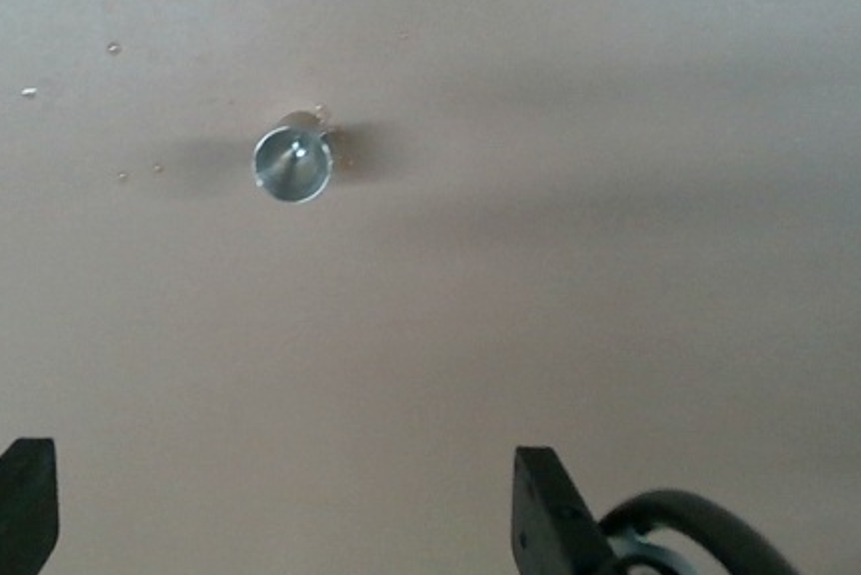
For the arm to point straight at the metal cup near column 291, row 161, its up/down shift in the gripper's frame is 0.052m up.
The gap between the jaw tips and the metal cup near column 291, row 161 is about 0.336m.
